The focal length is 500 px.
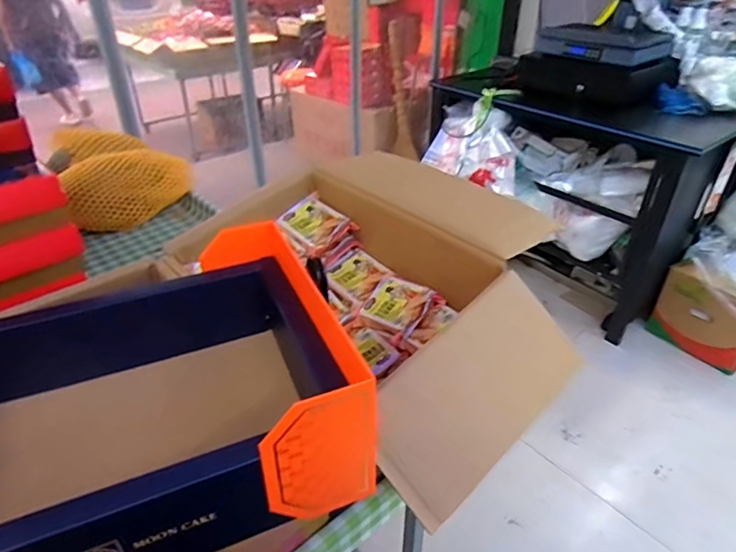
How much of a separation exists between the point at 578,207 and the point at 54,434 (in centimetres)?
162.4

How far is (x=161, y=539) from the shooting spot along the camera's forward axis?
0.33 m

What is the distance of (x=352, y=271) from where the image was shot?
2.629 ft

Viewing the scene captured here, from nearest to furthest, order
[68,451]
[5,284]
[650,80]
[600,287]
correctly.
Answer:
[68,451], [5,284], [650,80], [600,287]

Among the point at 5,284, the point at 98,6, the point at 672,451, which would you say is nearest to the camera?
the point at 5,284

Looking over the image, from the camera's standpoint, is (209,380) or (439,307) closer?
(209,380)

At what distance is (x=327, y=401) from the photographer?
0.32 meters

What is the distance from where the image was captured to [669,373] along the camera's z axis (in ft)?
5.34

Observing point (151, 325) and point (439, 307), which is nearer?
point (151, 325)

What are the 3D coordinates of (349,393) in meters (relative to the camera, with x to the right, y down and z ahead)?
(-0.012, 0.076, 0.325)

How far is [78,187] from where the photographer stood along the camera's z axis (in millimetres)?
1016

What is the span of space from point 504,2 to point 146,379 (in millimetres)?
2217

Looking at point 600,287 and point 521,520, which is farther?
point 600,287

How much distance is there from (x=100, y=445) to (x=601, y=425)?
1324 mm

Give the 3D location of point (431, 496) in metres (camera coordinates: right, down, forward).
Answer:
(0.059, 0.204, 0.468)

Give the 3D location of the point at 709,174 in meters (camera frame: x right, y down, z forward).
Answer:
(0.998, -0.295, 1.493)

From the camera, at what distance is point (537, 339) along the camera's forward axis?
534 millimetres

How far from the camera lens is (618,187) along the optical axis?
1657 mm

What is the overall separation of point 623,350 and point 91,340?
5.455ft

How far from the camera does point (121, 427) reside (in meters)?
0.49

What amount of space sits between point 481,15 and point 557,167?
938 millimetres

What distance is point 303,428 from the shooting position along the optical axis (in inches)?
12.67

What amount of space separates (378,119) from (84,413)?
2190 millimetres
